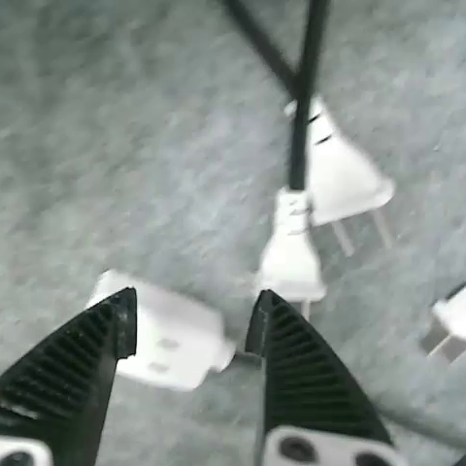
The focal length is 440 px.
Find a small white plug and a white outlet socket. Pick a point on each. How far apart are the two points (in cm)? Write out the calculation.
Small white plug: pixel (292, 263), depth ≈ 16.5 cm
White outlet socket: pixel (162, 344), depth ≈ 16.9 cm
Gap in the image plane ≈ 5.8 cm
Depth gap = 16.9 - 16.5 = 0.4 cm
Total distance = √(gap in the image plane² + depth gap²) = √(5.8² + 0.4²) = 5.8 cm
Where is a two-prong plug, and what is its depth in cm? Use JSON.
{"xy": [341, 175], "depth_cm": 13.6}
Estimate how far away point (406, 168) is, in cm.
14.8
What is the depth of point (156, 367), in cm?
17.3
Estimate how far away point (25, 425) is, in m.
0.077
